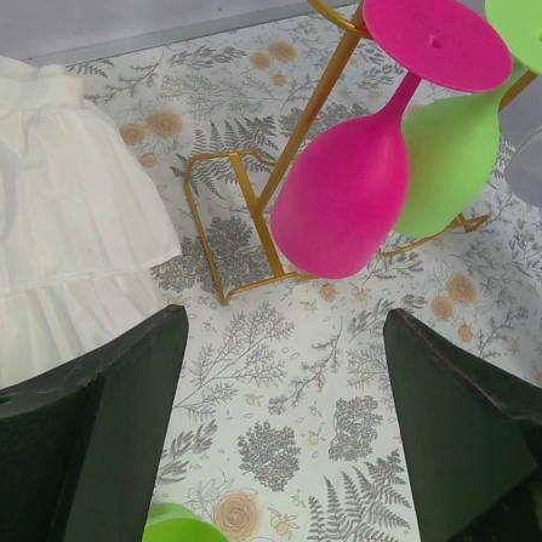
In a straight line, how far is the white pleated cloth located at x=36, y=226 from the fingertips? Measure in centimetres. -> 34.9 centimetres.
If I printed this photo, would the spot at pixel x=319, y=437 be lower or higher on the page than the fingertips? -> Lower.
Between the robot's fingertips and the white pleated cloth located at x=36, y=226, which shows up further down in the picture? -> The robot's fingertips.
